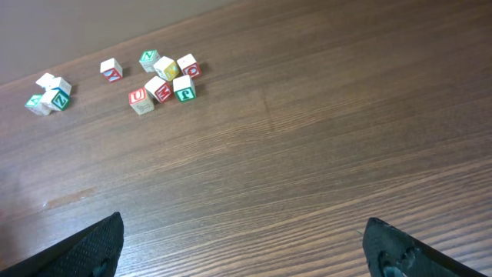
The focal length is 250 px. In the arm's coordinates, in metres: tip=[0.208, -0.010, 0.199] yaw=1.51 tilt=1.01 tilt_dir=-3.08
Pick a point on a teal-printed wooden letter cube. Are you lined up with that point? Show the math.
Teal-printed wooden letter cube: at (185, 92)
Where the gripper would land if lowered vertically: (279, 273)
Offset right in the image ≈ -0.140 m
Offset up in the image ≈ 0.270 m
Image right, in the arm's axes = (cos(yaw), sin(yaw)) = (cos(1.51), sin(1.51)) = (0.061, 0.998)
Image up, in the arm's axes = (-sin(yaw), cos(yaw)) = (-0.998, 0.061)
Move = offset right × image right + offset up × image up = -0.140 × (0.061, 0.998) + 0.270 × (-0.998, 0.061) = (-0.278, -0.123) m
Target = tip + move = (0.208, -0.010) + (-0.278, -0.123) = (-0.070, -0.133) m
Length of the move = √((-0.278)² + (-0.123)²) = 0.304 m
Lined up (within 0.02 m)? 0.304 ≥ 0.02, so no
